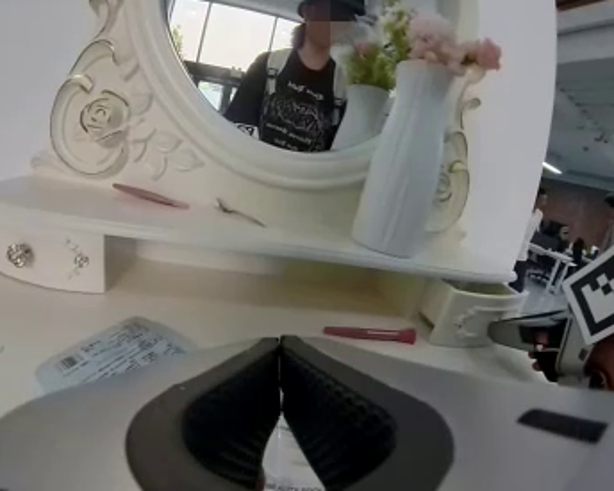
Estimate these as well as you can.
For the surface at (391,259) versus the surface at (227,254), the deeper object is the surface at (227,254).
Along the camera's viewing axis, the surface at (281,145) is 35cm out.
Seen from the camera, the surface at (382,191) lies at a depth of 31cm.
